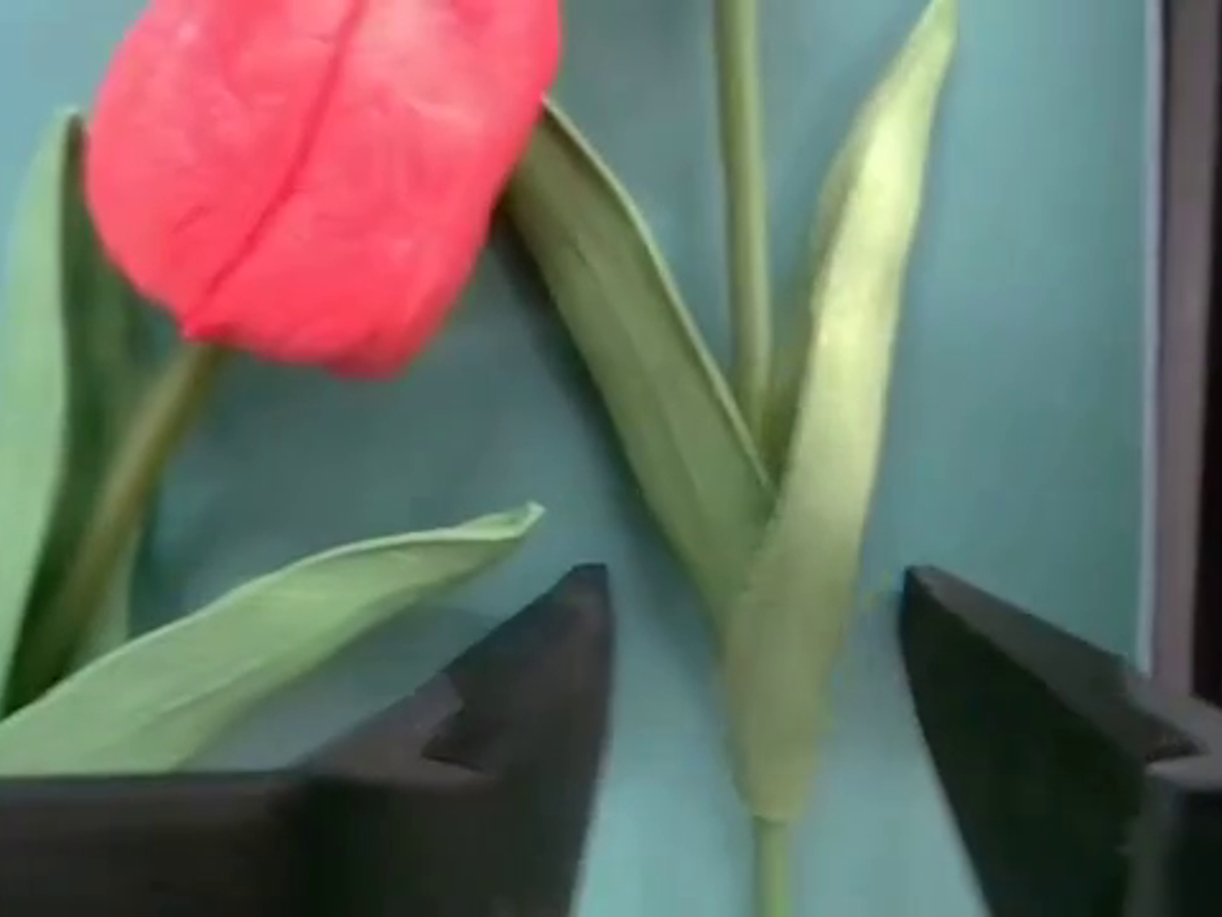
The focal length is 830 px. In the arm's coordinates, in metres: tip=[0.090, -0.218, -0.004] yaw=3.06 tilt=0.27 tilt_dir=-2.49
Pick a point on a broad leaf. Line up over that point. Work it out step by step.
Broad leaf: pixel (675, 421)
Spot straight below the gripper: (775, 598)
Error right in the picture ≈ -0.014 m
Error up in the picture ≈ 0.024 m
Picture right, in the arm's axes = (cos(yaw), sin(yaw)) = (cos(3.06), sin(3.06)) = (-0.997, 0.082)
Picture up, in the arm's axes = (-sin(yaw), cos(yaw)) = (-0.082, -0.997)
Move = error right · picture right + error up · picture up = -0.014 · (-0.997, 0.082) + 0.024 · (-0.082, -0.997) = (0.012, -0.025) m
New position = tip + move = (0.090, -0.218) + (0.012, -0.025) = (0.102, -0.243) m
Length of the move = √(0.012² + (-0.025)²) = 0.028 m
Lined up before moving (within 0.02 m)? 0.028 ≥ 0.02, so no
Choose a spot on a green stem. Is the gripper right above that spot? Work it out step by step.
Green stem: pixel (772, 849)
Spot straight below the gripper: (775, 598)
Error right in the picture ≈ 0.001 m
Error up in the picture ≈ -0.040 m
Picture right, in the arm's axes = (cos(yaw), sin(yaw)) = (cos(3.06), sin(3.06)) = (-0.997, 0.082)
Picture up, in the arm's axes = (-sin(yaw), cos(yaw)) = (-0.082, -0.997)
Move = error right · picture right + error up · picture up = 0.001 · (-0.997, 0.082) + (-0.040) · (-0.082, -0.997) = (0.002, 0.040) m
New position = tip + move = (0.090, -0.218) + (0.002, 0.040) = (0.092, -0.178) m
Length of the move = √(0.002² + 0.040²) = 0.040 m
Lined up (within 0.02 m)? 0.040 ≥ 0.02, so no
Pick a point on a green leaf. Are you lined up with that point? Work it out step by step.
Green leaf: pixel (128, 717)
Spot straight below the gripper: (775, 598)
Error right in the picture ≈ -0.073 m
Error up in the picture ≈ -0.004 m
Picture right, in the arm's axes = (cos(yaw), sin(yaw)) = (cos(3.06), sin(3.06)) = (-0.997, 0.082)
Picture up, in the arm's axes = (-sin(yaw), cos(yaw)) = (-0.082, -0.997)
Move = error right · picture right + error up · picture up = -0.073 · (-0.997, 0.082) + (-0.004) · (-0.082, -0.997) = (0.073, -0.002) m
New position = tip + move = (0.090, -0.218) + (0.073, -0.002) = (0.163, -0.220) m
Length of the move = √(0.073² + (-0.002)²) = 0.073 m
Lined up (within 0.02 m)? 0.073 ≥ 0.02, so no
